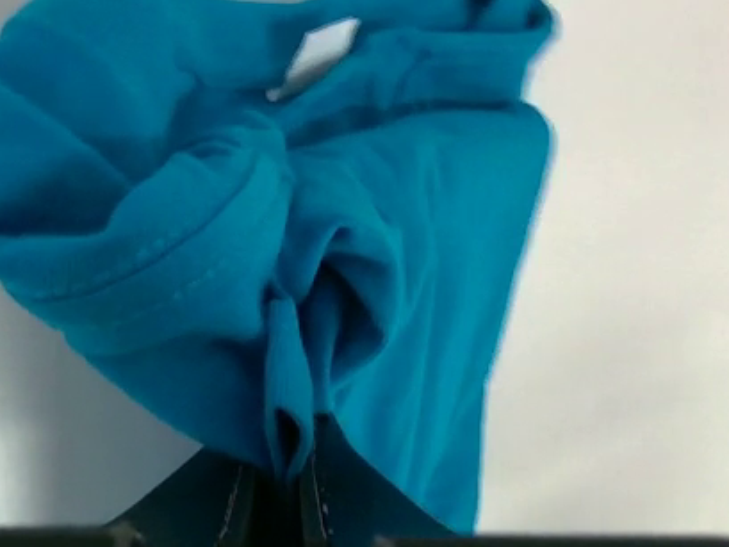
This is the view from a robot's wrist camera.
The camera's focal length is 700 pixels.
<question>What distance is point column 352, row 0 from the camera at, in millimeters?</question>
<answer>229 mm</answer>
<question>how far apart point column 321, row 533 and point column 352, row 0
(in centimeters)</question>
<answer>19.5 cm</answer>
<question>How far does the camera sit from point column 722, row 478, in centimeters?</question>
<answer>47.4 cm</answer>
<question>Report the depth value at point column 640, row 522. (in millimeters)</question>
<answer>430 mm</answer>
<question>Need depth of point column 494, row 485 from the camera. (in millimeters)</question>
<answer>337 mm</answer>
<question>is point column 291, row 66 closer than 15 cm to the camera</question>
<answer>no</answer>
